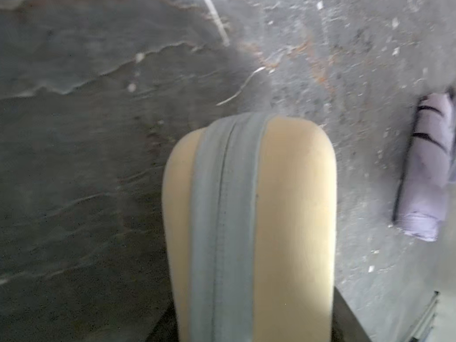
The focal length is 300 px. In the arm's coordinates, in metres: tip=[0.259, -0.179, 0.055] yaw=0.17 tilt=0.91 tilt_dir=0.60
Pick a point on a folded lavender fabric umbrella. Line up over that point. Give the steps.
Folded lavender fabric umbrella: at (426, 162)
Spot straight below the gripper: (180, 262)
Error right in the image ≈ 0.308 m
Error up in the image ≈ -0.004 m
Image right, in the arm's axes = (cos(yaw), sin(yaw)) = (cos(0.17), sin(0.17)) = (0.986, 0.169)
Image up, in the arm's axes = (-sin(yaw), cos(yaw)) = (-0.169, 0.986)
Move = error right · image right + error up · image up = 0.308 · (0.986, 0.169) + (-0.004) · (-0.169, 0.986) = (0.304, 0.048) m
New position = tip + move = (0.259, -0.179) + (0.304, 0.048) = (0.563, -0.131) m
Length of the move = √(0.304² + 0.048²) = 0.308 m
Already lined up (within 0.02 m)? 0.308 ≥ 0.02, so no
